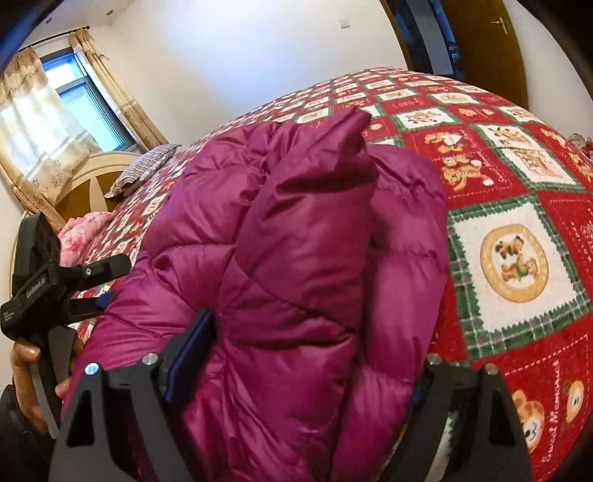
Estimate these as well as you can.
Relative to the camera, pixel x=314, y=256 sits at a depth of 7.4 cm.
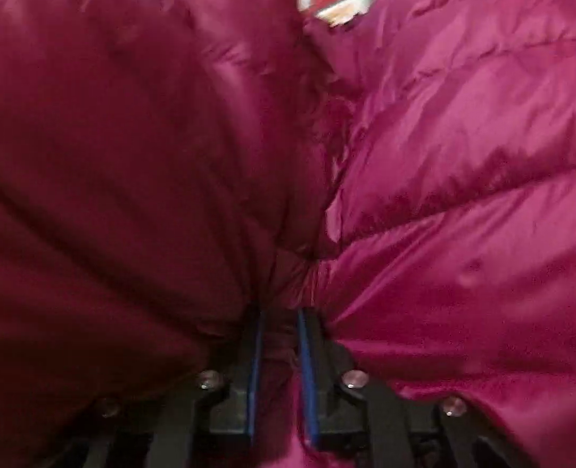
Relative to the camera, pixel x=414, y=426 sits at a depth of 5.9 cm.
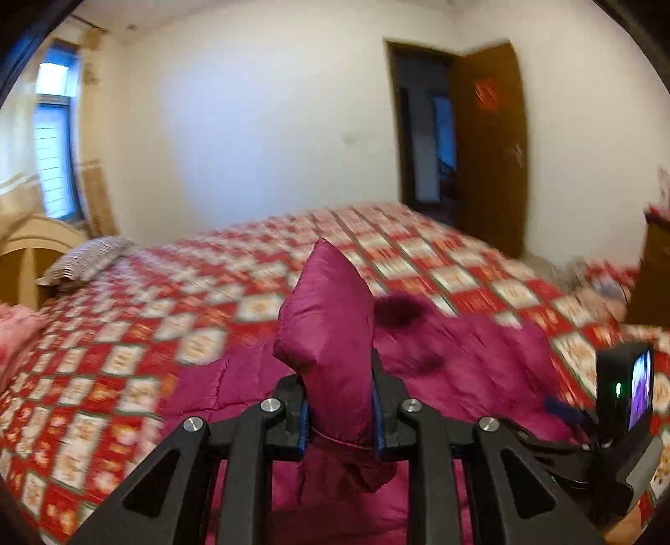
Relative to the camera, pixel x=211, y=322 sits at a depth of 45.3 cm.
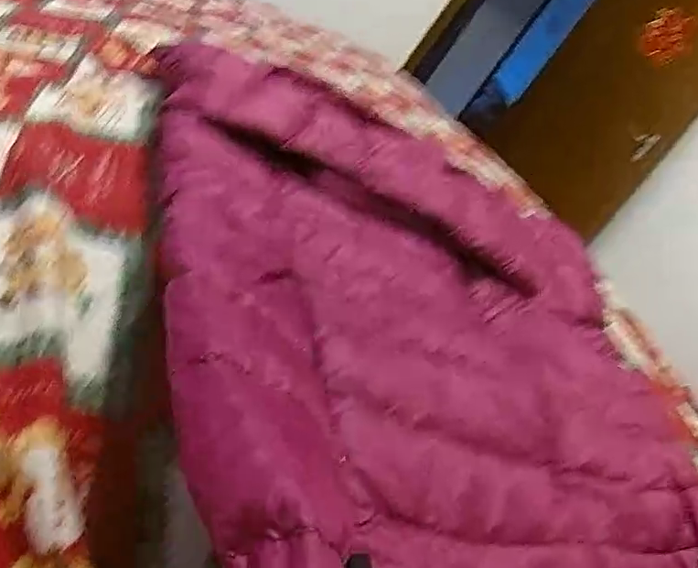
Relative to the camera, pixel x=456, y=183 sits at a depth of 46.5 cm.
